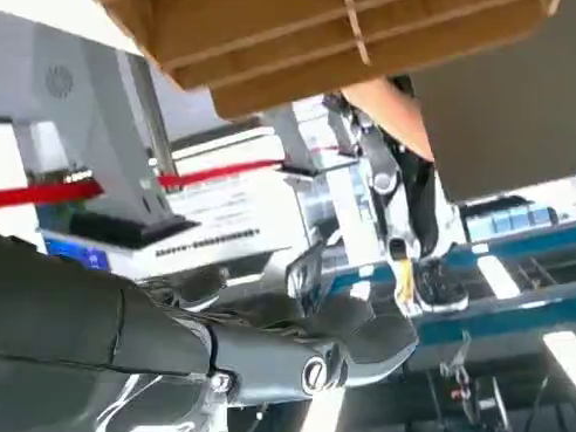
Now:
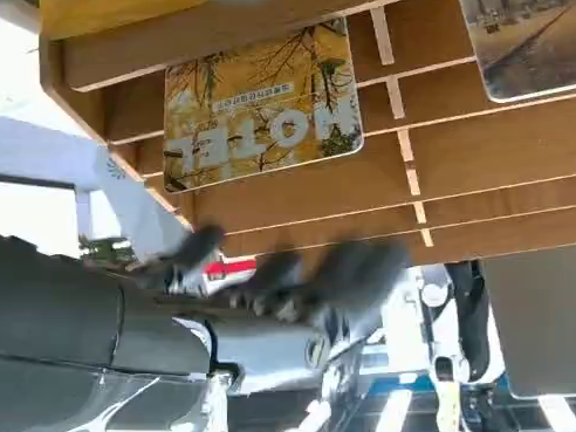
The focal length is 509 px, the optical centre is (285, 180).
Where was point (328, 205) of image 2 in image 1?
[273, 20]
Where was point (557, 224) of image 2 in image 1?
[473, 28]
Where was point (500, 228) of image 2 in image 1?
[425, 38]
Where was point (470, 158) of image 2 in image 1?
out of view
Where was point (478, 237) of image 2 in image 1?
[407, 48]
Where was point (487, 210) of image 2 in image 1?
[412, 15]
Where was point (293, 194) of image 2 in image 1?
[241, 15]
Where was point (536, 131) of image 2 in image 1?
out of view
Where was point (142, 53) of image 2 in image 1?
out of view
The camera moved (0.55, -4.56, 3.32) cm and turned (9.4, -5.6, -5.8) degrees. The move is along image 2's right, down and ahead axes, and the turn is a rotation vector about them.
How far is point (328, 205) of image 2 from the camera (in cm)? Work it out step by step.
Same point in image 1: (273, 20)
Lens distortion: small
Corrected for the turn = (273, 20) rotated by (-9.4, 5.6, 5.8) degrees = (334, 110)
Disparity in y = 110 - 205 = -95 px
Pixels from centre = 110 - 180 = -70 px
Depth = (focal length * move down - pixels from centre * move ahead) / disparity = (509 * (-4.56) - (-70) * 3.32) / (-95) = (-2321.04 - (-232.4)) / (-95) = -2088.64 / (-95) = 22.0 cm
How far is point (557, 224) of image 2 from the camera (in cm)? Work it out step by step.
Same point in image 1: (473, 28)
Lens distortion: small
Corrected for the turn = (473, 28) rotated by (-9.4, 5.6, 5.8) degrees = (535, 133)
Disparity in y = 133 - 224 = -91 px
Pixels from centre = 133 - 180 = -47 px
Depth = (focal length * move down - pixels from centre * move ahead) / disparity = (509 * (-4.56) - (-47) * 3.32) / (-91) = (-2321.04 - (-156.04)) / (-91) = -2165 / (-91) = 23.8 cm
